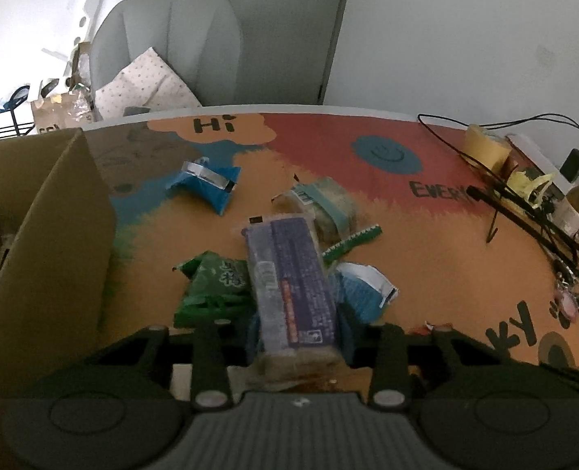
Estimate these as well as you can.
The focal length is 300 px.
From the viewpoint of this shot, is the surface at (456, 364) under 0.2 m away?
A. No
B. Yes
B
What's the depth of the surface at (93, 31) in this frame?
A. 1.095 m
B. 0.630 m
A
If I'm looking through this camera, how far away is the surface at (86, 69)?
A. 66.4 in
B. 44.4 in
B
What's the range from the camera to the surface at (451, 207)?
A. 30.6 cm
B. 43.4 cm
A
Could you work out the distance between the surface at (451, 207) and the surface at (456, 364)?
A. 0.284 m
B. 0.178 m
A
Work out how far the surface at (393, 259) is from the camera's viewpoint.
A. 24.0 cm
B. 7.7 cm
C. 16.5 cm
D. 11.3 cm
A
